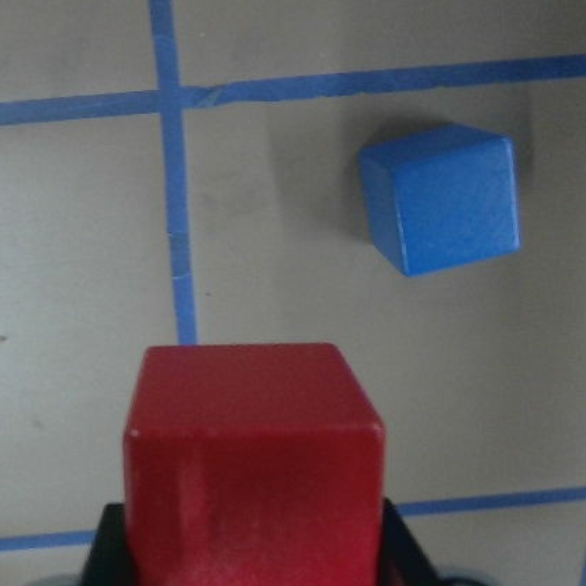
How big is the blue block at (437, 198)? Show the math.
Physical size ≈ 6.2 cm
Endpoints: (368, 214), (515, 181)
Size in the image = √((515 − 368)² + (214 − 181)²) = 151 px
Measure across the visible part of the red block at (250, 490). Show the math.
Physical size ≈ 4.8 cm
Endpoints: (127, 490), (380, 490)
Size in the image = 380 − 127 = 253 px
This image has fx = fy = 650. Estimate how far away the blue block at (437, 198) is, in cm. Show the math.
Depth = focal length × physical size / size in the image = 650 × 6.2 / 151 = 26.7 cm
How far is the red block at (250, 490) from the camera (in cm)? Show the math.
Depth = focal length × physical size / size in the image = 650 × 4.8 / 253 = 12.3 cm
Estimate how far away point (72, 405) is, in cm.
34.7
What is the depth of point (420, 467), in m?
0.372
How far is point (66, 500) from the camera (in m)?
0.369
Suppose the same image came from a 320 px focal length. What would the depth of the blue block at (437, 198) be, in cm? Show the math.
Depth = focal length × physical size / size in the image = 320 × 6.2 / 151 = 13.1 cm
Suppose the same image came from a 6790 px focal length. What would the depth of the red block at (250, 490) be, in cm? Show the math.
Depth = focal length × physical size / size in the image = 6790 × 4.8 / 253 = 128.8 cm
